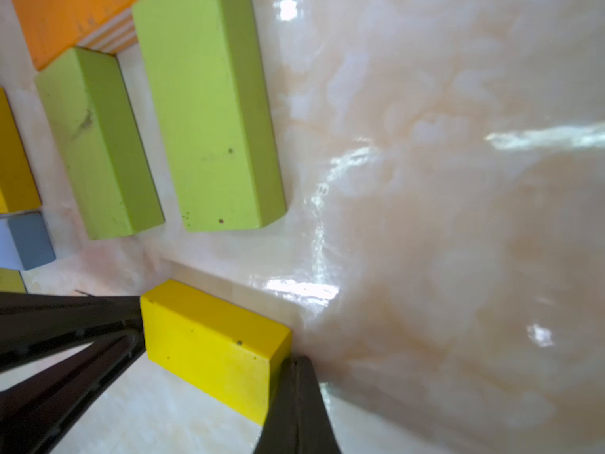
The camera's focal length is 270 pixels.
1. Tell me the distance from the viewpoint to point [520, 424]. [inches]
Close to 2.9 in.
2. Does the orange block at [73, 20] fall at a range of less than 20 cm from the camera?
Yes
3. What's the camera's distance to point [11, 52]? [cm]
Roughly 12.1 cm.
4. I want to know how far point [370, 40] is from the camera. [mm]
64 mm from the camera.
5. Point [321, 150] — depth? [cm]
Its depth is about 7.6 cm.
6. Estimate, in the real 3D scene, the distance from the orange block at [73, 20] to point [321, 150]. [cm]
Around 8.9 cm.
